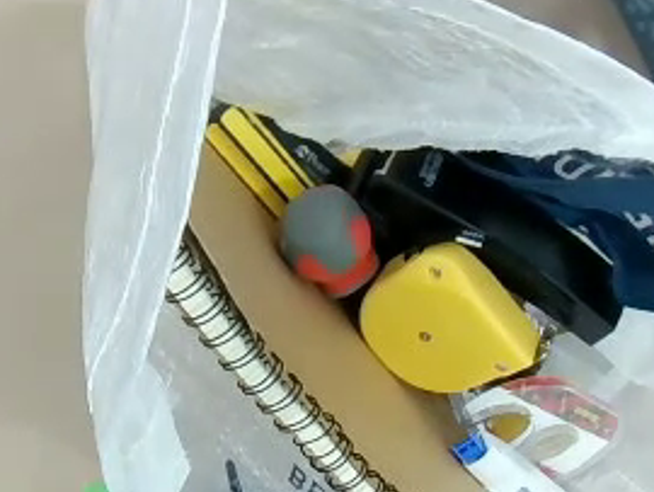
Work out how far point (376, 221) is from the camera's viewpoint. 0.318 meters
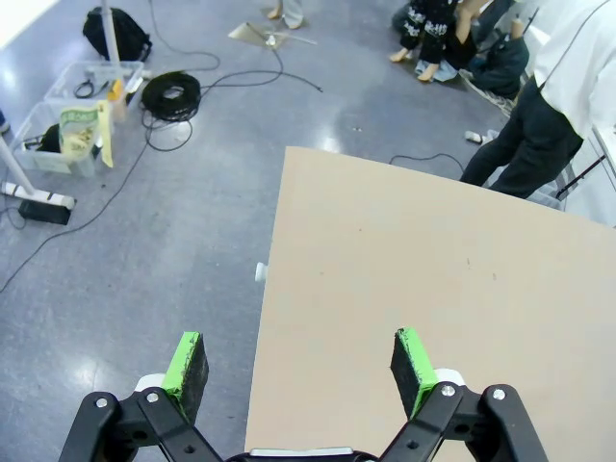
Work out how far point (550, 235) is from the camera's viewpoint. 0.596 meters
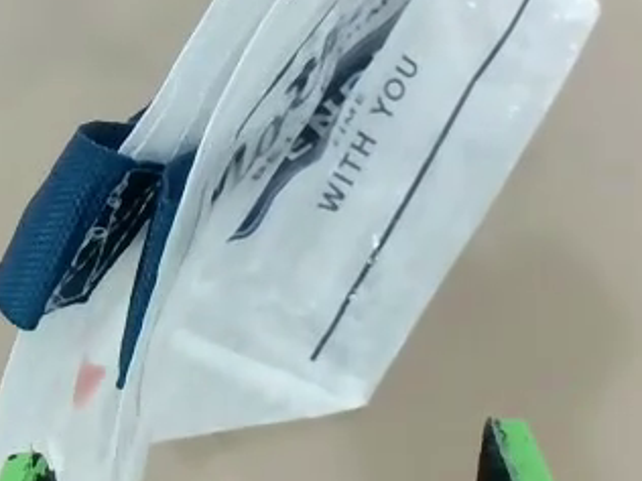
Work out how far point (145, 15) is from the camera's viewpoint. 0.393 meters
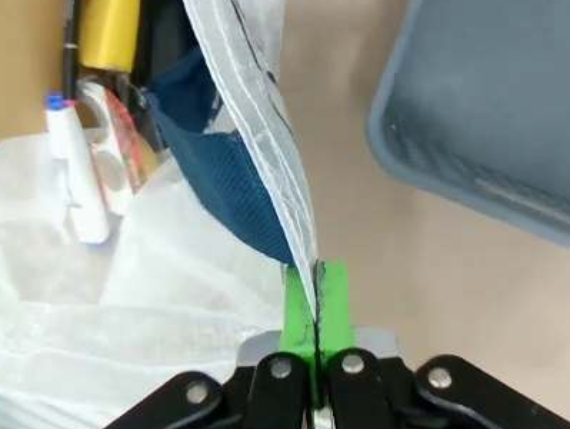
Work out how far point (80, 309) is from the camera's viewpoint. 0.361 meters
